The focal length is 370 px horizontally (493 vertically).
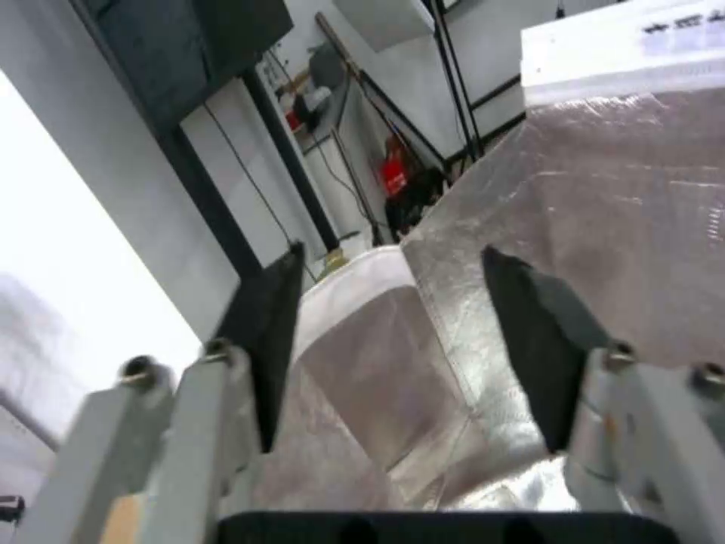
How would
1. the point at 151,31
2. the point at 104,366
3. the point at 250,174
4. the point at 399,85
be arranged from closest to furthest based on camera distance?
the point at 151,31
the point at 104,366
the point at 250,174
the point at 399,85

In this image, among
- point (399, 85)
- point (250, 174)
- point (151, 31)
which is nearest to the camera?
point (151, 31)

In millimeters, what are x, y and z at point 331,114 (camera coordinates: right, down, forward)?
(-166, -596, 1857)

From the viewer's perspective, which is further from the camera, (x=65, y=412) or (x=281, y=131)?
(x=281, y=131)

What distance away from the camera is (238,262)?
0.841 meters

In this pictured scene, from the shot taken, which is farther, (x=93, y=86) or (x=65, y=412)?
(x=65, y=412)

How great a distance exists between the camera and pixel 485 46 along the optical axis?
2.939 meters

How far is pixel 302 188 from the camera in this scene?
1318 millimetres

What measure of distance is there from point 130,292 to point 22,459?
57.2cm

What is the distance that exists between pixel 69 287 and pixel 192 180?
1.004 ft

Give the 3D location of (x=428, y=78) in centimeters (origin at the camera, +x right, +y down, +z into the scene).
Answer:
(51.2, -115.2, 291.3)

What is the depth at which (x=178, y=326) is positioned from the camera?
2.559ft

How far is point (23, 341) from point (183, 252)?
396mm

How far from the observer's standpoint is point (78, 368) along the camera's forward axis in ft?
2.787

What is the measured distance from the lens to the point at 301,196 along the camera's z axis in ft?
4.391

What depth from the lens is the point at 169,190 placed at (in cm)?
81.6

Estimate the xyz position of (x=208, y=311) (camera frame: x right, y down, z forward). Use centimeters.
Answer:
(-35.7, 6.9, 84.3)

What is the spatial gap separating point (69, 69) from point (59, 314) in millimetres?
383

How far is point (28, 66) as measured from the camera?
1.969 feet

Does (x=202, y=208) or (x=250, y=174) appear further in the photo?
(x=250, y=174)

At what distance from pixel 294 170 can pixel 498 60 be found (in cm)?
238.8

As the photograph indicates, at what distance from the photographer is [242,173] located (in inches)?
42.91

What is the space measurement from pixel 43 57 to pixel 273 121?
2.143ft
